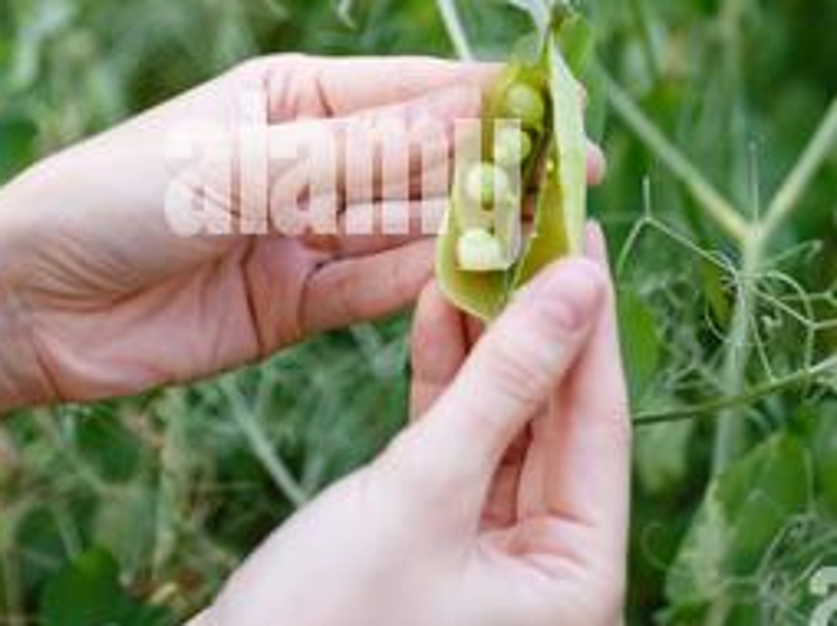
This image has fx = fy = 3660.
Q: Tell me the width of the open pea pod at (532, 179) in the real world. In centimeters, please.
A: 2.9 centimetres.
